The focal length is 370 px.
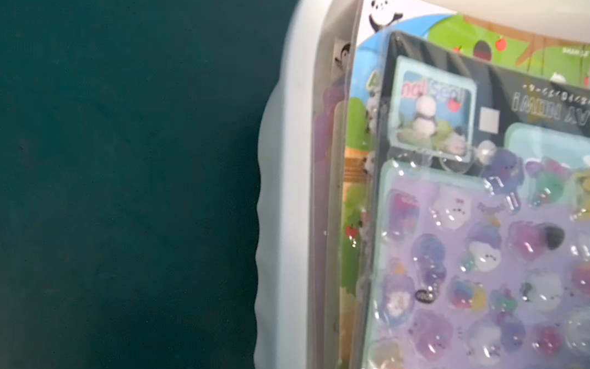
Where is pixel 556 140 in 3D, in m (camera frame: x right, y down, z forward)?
(0.084, -0.013, 0.121)

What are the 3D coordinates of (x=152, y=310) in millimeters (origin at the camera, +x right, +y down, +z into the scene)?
(-47, 39, 121)

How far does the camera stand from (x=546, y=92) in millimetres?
122

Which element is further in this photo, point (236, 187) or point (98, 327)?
point (236, 187)

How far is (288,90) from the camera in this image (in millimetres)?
77

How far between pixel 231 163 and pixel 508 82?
0.315ft

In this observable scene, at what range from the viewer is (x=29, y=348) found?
10.5 cm

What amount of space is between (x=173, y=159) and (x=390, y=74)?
77 mm

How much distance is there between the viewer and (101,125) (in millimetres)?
119

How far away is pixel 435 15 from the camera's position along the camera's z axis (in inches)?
4.48

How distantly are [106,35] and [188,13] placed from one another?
3.0 cm

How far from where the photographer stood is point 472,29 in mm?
119

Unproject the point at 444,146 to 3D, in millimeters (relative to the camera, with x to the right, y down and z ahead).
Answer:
(44, -10, 110)

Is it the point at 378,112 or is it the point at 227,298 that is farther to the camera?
the point at 227,298

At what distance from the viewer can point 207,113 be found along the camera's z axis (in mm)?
136

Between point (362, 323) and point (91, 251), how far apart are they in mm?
84

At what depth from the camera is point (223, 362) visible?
12.9 cm

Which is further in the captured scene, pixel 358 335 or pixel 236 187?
pixel 236 187

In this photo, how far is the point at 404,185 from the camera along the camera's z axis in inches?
4.21

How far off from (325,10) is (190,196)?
77 mm

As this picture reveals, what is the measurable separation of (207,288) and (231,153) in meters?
0.046
